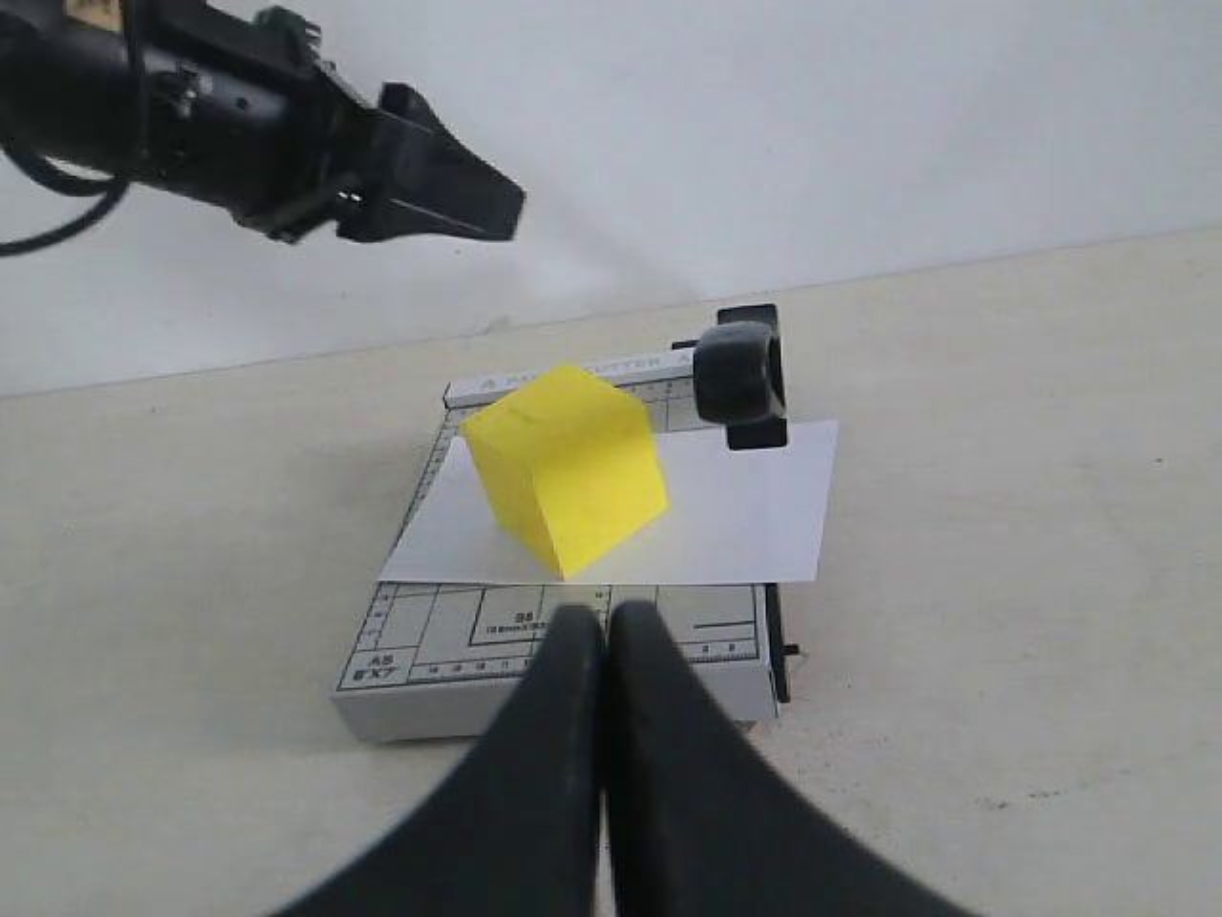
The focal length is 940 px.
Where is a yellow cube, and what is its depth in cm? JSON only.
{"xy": [562, 449], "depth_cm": 39.0}
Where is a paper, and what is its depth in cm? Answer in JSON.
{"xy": [749, 511], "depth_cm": 42.4}
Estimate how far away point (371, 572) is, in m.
0.51
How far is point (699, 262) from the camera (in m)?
0.66
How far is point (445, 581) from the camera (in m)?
0.43
